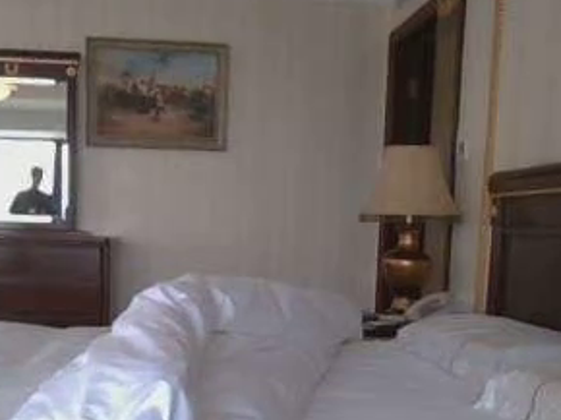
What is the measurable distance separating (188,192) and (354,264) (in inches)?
42.13

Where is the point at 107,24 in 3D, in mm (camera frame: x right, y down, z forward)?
(-969, -1024, 4408)

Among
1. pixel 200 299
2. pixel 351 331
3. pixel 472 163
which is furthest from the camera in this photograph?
pixel 472 163

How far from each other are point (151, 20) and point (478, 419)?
3.418 m

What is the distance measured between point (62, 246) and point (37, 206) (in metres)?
0.546

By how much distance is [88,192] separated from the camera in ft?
14.354

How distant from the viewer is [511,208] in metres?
2.747

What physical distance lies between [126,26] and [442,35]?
5.875 feet

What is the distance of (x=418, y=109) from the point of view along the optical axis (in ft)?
14.517

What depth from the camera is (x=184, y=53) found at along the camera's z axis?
4.456 metres

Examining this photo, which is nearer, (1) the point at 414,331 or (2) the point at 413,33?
(1) the point at 414,331

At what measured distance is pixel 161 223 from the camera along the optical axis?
14.534 feet

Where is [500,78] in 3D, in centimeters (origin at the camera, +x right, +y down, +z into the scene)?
(84.0, -49.5, 305.3)

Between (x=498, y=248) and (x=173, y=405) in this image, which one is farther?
(x=498, y=248)

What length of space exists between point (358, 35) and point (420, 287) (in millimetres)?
1891

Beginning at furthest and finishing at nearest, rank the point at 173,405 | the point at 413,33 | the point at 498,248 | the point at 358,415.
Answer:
the point at 413,33 → the point at 498,248 → the point at 358,415 → the point at 173,405

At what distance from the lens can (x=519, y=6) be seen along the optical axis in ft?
9.617

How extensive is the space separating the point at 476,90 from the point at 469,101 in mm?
98

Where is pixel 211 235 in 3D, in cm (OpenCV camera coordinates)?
(-40.2, 15.3, 447.1)

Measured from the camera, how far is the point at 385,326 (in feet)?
9.271

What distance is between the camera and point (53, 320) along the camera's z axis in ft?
12.655

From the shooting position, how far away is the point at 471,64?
11.016 ft

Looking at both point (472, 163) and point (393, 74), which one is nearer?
point (472, 163)
